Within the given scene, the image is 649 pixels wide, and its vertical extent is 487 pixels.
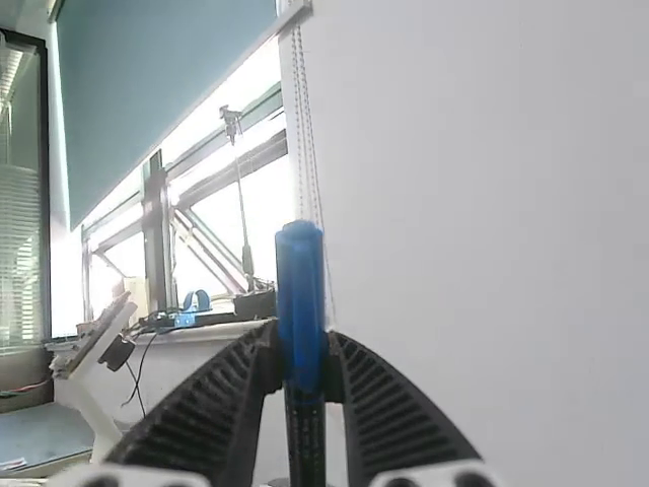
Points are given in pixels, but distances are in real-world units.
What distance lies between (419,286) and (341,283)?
0.15m

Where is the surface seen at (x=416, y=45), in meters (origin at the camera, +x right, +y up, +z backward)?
(0.110, 0.265, -0.613)

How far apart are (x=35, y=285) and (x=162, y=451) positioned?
2.40m

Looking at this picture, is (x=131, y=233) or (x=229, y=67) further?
(x=131, y=233)

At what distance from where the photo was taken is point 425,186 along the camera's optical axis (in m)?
0.60

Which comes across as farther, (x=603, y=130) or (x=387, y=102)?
(x=387, y=102)

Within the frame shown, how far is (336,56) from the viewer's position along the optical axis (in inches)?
28.81

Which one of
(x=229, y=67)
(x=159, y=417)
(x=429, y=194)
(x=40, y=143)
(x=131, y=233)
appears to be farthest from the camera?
(x=40, y=143)

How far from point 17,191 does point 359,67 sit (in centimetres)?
208.6

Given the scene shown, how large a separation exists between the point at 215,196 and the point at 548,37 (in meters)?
0.87

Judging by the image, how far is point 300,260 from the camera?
114 mm

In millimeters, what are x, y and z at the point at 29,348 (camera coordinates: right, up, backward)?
(-1312, -451, -1975)

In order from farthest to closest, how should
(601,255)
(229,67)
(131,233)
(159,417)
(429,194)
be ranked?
(131,233) → (229,67) → (429,194) → (601,255) → (159,417)

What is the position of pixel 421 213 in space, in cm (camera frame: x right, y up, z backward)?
(11.5, 4.0, -60.1)

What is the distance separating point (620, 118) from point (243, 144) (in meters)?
0.81

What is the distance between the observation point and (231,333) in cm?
90.4

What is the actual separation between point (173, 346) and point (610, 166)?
100.4 centimetres

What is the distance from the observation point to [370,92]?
2.210 feet

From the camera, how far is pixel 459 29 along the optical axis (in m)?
0.56

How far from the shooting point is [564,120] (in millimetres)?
474

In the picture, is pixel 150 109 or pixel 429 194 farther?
pixel 150 109

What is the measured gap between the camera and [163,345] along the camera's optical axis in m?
1.17

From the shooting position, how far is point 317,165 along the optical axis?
2.486 ft
